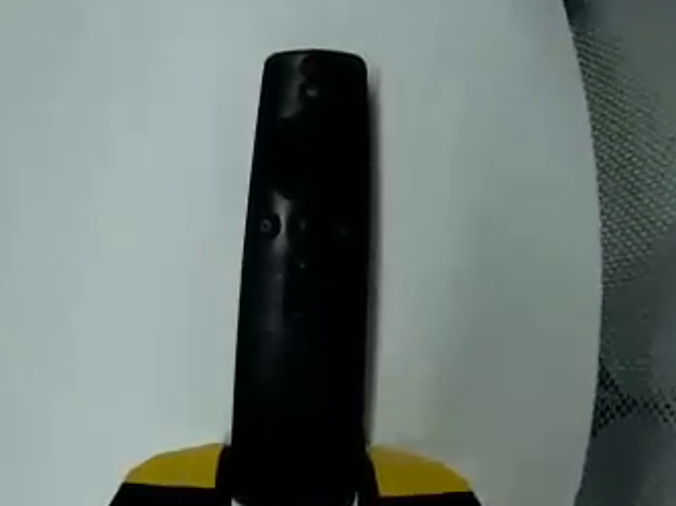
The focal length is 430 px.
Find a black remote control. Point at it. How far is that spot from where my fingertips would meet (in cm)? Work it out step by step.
Where the fingertips would meet: at (293, 399), depth ~ 12.4 cm
Black remote control: at (305, 285), depth ~ 12.3 cm
Ahead = object depth - fingertip depth = 12.3 - 12.4 = -0.1 cm
Right of the fingertips ~ 0.4 cm
Down from the fingertips ~ -3.5 cm
Total distance = sqrt(ahead**2 + right**2 + down**2) = sqrt((-0.1)**2 + 0.4**2 + (-3.5)**2) = 3.5 cm
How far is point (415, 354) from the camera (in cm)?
13.2
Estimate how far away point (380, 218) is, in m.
0.14
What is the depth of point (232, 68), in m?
0.16
